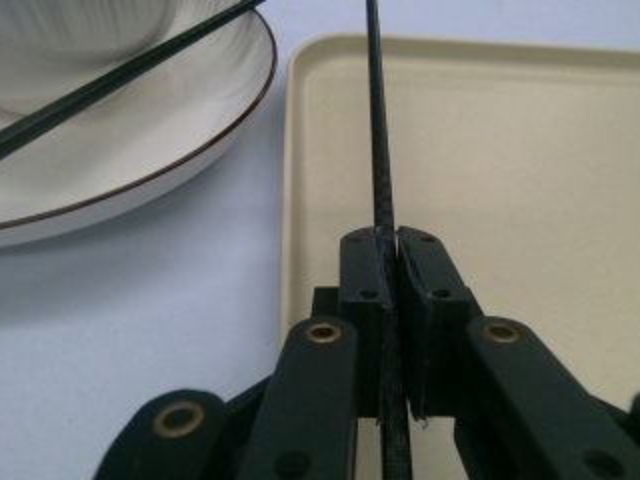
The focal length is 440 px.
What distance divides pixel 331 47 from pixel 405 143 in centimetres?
7.1

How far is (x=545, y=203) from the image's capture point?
17.0 centimetres

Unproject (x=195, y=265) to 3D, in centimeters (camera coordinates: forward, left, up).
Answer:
(14.4, 4.1, -0.8)

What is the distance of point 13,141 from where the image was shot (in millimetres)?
127

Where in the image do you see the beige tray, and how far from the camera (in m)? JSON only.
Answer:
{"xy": [567, 181], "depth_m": 0.179}

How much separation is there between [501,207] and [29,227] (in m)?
0.15

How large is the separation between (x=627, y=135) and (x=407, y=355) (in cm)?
19.2

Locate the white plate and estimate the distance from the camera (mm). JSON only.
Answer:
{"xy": [119, 171], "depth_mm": 161}

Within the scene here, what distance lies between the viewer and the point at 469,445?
0.07 meters

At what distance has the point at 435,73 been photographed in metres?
0.23

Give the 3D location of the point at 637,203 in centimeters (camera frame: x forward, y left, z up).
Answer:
(17.3, -13.2, 1.5)

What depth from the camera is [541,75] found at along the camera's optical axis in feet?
0.76

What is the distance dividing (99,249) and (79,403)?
51 millimetres

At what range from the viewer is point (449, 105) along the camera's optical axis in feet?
0.68

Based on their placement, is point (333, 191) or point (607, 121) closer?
point (333, 191)

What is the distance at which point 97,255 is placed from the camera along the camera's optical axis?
0.14 metres

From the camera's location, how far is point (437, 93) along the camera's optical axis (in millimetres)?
215

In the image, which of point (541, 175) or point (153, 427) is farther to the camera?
point (541, 175)

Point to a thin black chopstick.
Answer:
[381,129]

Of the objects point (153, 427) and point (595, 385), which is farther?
point (595, 385)
